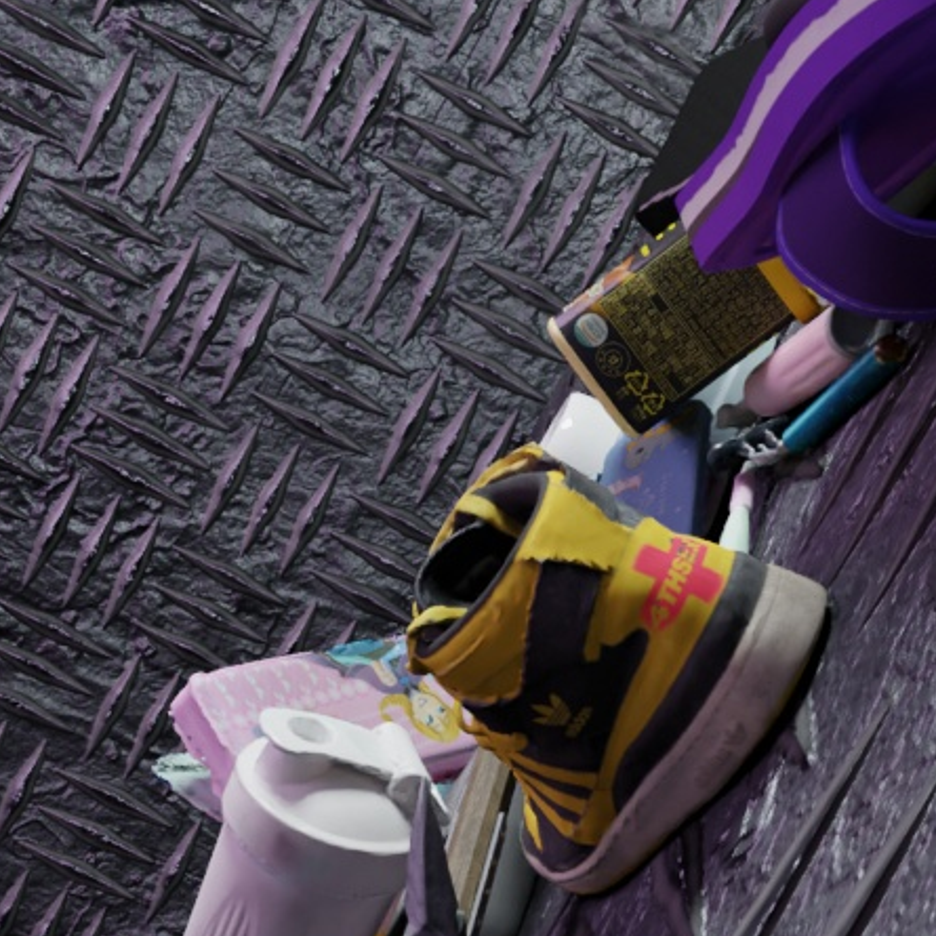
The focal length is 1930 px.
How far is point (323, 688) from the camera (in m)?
0.987
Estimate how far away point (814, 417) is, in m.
0.756
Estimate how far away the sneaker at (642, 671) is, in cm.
69.9
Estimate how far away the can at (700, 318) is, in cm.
88.6
